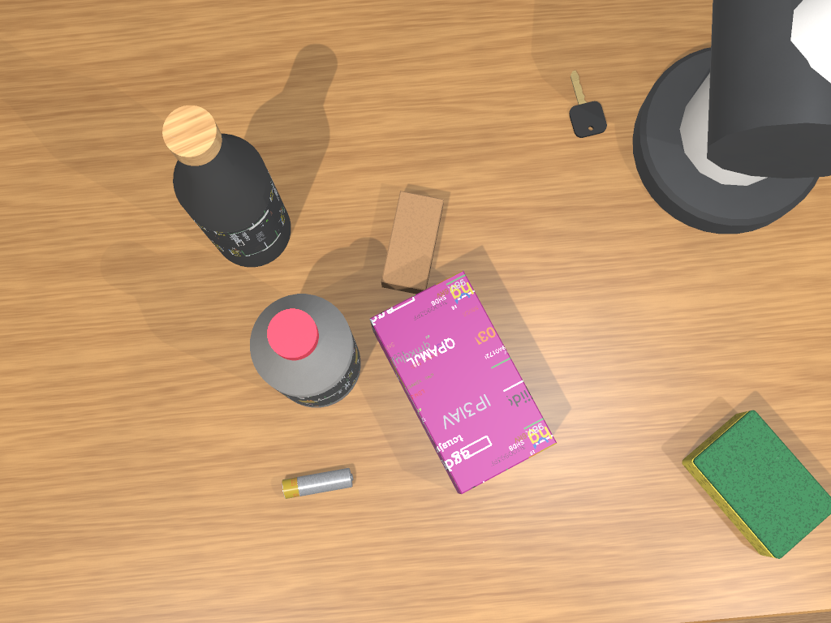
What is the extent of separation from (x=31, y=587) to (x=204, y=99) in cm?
39.0

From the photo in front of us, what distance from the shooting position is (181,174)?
2.146ft

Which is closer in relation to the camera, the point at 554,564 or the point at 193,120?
the point at 193,120

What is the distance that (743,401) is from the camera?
0.801 m

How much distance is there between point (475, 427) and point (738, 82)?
0.280 m

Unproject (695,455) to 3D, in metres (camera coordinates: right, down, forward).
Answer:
(0.201, 0.103, 0.766)

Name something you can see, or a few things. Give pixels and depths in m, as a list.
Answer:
- sponge [759,484]: 0.752 m

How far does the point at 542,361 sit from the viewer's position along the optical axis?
806mm

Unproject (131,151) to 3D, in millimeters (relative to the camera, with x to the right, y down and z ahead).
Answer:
(-221, -125, 832)

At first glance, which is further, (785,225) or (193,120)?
(785,225)

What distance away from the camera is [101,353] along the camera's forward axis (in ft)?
2.647

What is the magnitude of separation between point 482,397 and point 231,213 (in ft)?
0.691

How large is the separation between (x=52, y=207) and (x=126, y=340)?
0.395 feet

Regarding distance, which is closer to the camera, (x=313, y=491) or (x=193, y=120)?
(x=193, y=120)

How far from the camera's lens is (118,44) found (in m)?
0.846

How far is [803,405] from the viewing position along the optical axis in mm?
801

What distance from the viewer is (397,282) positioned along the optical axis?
2.596 feet

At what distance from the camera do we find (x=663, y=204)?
812 millimetres
